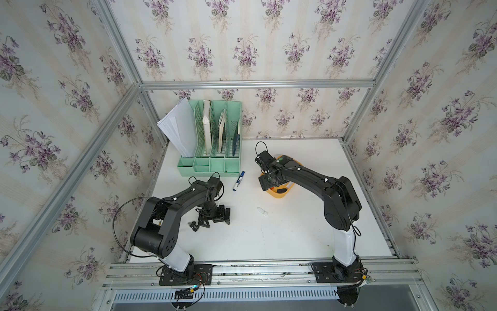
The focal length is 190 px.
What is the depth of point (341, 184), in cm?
55.3
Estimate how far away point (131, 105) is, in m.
0.860
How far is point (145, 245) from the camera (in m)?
0.452
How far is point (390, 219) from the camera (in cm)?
90.9
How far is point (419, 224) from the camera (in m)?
0.759
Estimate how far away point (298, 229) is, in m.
0.864
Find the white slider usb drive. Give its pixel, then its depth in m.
(247, 231), 0.859 m
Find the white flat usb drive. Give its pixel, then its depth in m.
(283, 211), 0.923 m
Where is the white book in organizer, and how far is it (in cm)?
(207, 118), 94.5 cm
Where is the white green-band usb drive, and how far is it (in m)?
(264, 205), 0.930 m
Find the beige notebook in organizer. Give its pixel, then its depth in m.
(222, 119), 1.030 m
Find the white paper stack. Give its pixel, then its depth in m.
(179, 125), 0.971 m
